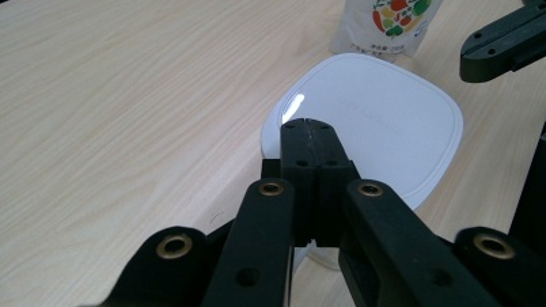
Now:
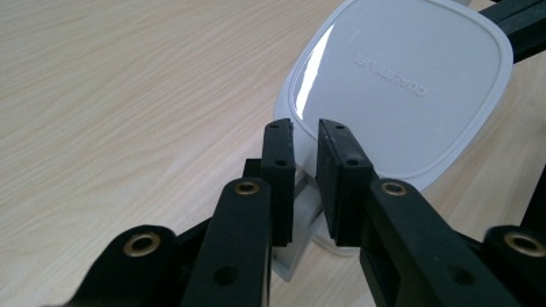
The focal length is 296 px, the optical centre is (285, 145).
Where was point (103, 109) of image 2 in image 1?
[80, 136]
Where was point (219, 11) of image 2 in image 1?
[192, 18]
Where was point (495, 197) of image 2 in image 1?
[487, 191]
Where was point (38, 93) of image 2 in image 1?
[9, 125]
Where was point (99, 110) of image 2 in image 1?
[75, 138]
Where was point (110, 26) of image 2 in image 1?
[80, 45]
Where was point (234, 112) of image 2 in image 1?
[215, 126]
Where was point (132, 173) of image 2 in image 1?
[114, 202]
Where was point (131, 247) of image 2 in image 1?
on the gripper
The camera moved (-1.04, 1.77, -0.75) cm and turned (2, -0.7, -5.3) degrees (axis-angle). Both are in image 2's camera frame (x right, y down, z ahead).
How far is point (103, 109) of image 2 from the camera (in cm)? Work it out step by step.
Same point in image 1: (80, 136)
Lens distortion: small
Corrected for the turn = (80, 136) rotated by (-2, 0.7, 5.3) degrees = (87, 128)
Parallax in y = 128 - 109 = 19 px
Pixels from centre = 128 - 145 = -17 px
Depth = (focal length * move down - pixels from centre * move ahead) / parallax = (296 * 1.77 - (-17) * (-0.75)) / 19 = (523.92 - 12.75) / 19 = 511.17 / 19 = 26.9 cm
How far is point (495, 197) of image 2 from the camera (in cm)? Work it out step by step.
Same point in image 1: (487, 191)
Lens distortion: small
Corrected for the turn = (487, 191) rotated by (-2, 0.7, 5.3) degrees = (488, 221)
Parallax in y = 221 - 197 = 24 px
Pixels from centre = 221 - 145 = 76 px
Depth = (focal length * move down - pixels from centre * move ahead) / parallax = (296 * 1.77 - 76 * (-0.75)) / 24 = (523.92 - (-57)) / 24 = 580.92 / 24 = 24.2 cm
